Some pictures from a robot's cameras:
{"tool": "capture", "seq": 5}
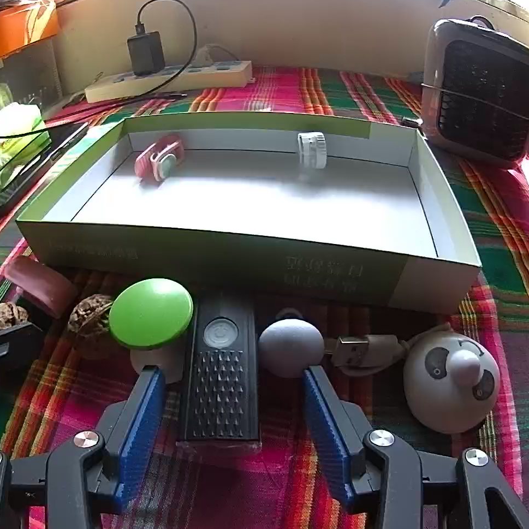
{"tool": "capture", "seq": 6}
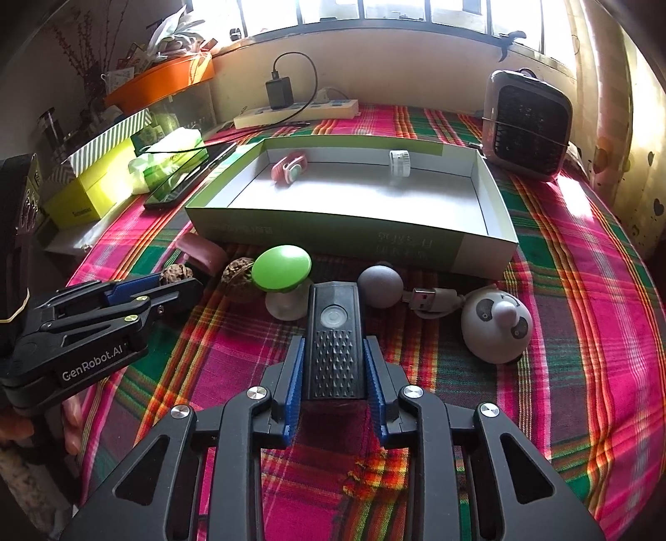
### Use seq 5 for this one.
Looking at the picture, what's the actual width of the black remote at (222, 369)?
2.4 cm.

